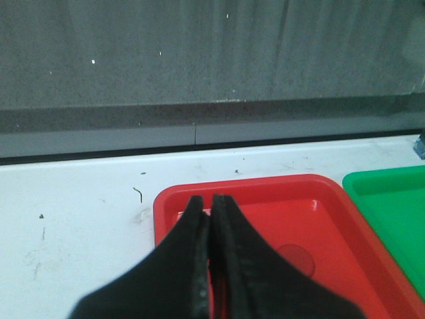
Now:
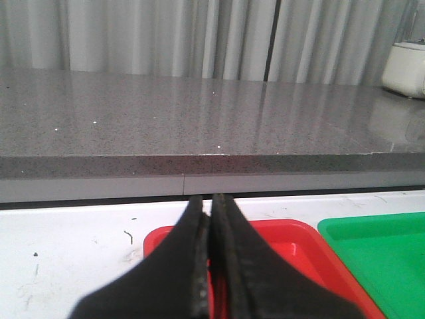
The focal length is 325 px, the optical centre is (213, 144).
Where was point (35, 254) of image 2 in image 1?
[41, 216]
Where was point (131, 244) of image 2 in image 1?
[141, 203]
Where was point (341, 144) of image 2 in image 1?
[375, 82]
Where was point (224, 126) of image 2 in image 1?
[239, 62]
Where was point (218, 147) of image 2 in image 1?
[233, 90]
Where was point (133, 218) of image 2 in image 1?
[142, 173]
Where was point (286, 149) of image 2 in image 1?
[311, 91]
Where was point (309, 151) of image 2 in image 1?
[337, 93]
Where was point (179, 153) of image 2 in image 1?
[189, 100]
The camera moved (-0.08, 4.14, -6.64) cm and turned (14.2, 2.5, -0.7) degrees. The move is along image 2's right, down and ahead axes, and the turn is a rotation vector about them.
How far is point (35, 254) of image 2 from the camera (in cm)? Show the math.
Match in image 1: (41, 216)
Lens distortion: small
Corrected for the turn = (41, 216) rotated by (-14.2, -2.5, 0.7) degrees = (4, 308)
Disparity in y = 308 - 254 = 54 px
Pixels from centre = 308 - 144 = 164 px
Depth = (focal length * move down - pixels from centre * move ahead) / disparity = (325 * 4.14 - 164 * (-6.64)) / 54 = (1345.5 - (-1088.96)) / 54 = 2434.46 / 54 = 45.1 cm
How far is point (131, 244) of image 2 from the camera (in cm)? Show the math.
Match in image 1: (141, 203)
Lens distortion: small
Corrected for the turn = (141, 203) rotated by (-14.2, -2.5, 0.7) degrees = (118, 292)
Disparity in y = 292 - 244 = 48 px
Pixels from centre = 292 - 144 = 148 px
Depth = (focal length * move down - pixels from centre * move ahead) / disparity = (325 * 4.14 - 148 * (-6.64)) / 48 = (1345.5 - (-982.72)) / 48 = 2328.22 / 48 = 48.5 cm
